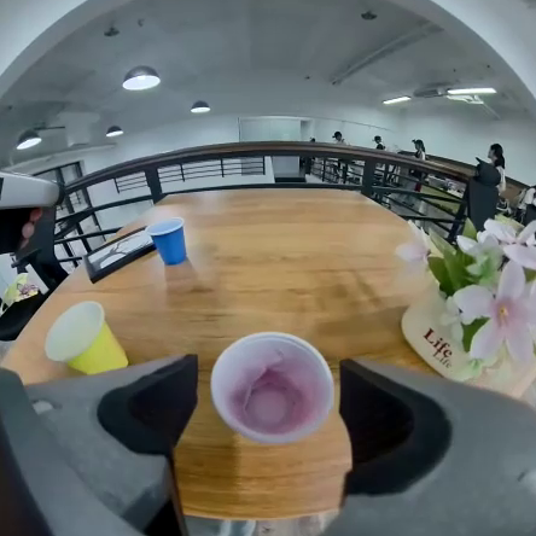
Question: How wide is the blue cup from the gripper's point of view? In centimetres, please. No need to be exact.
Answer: 6 cm.

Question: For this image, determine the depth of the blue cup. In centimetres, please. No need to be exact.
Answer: 30 cm.

